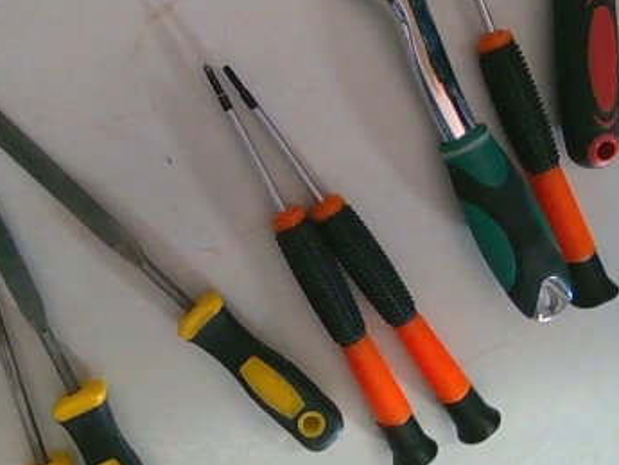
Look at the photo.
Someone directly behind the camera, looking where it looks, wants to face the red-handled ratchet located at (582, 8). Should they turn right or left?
Right
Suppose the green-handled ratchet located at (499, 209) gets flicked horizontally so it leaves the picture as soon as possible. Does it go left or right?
Right
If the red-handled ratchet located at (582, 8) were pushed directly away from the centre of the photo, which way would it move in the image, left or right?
Right
